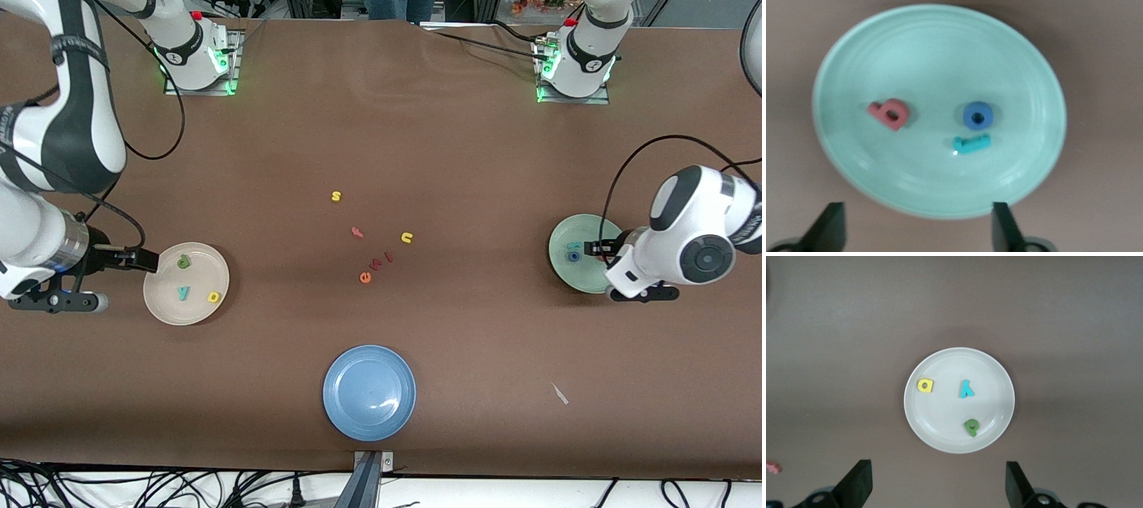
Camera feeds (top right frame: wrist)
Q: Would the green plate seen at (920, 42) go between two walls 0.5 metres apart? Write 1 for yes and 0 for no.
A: 1
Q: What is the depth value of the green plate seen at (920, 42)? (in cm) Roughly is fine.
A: Around 24 centimetres.
